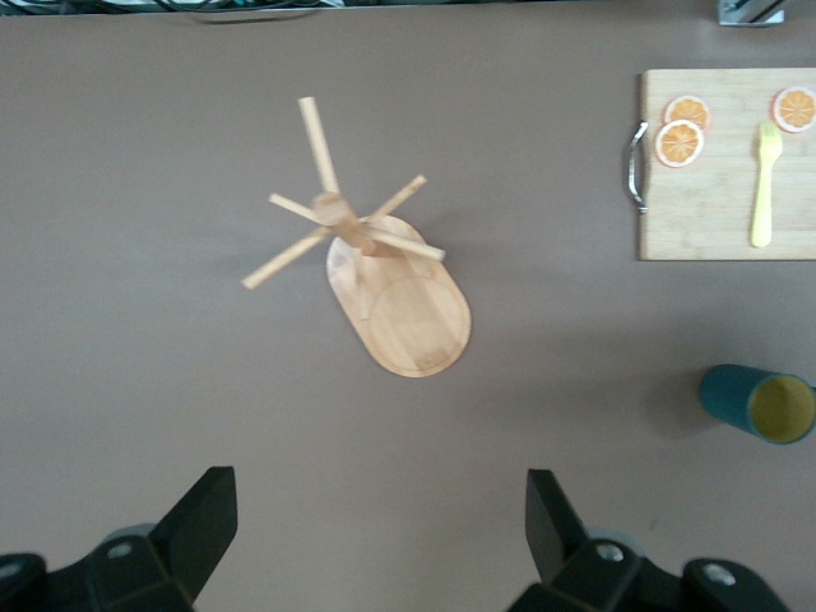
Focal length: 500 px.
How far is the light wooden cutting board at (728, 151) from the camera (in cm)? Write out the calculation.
Actual size ≈ 23.8 cm
Endpoints: (728, 69), (728, 259)
Size in the image = 259 − 69 = 190 px
Distance = focal length × actual size ÷ size in the image = 500 × 23.8 ÷ 190 = 62.6 cm
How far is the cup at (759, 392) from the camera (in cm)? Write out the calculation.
Actual size ≈ 7.6 cm
Endpoints: (752, 434), (763, 370)
Size in the image = √((763 − 752)² + (434 − 370)²) = 65 px
Distance = focal length × actual size ÷ size in the image = 500 × 7.6 ÷ 65 = 58.5 cm
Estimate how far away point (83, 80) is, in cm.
62.2
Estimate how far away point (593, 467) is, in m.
0.65
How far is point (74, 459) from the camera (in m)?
0.64
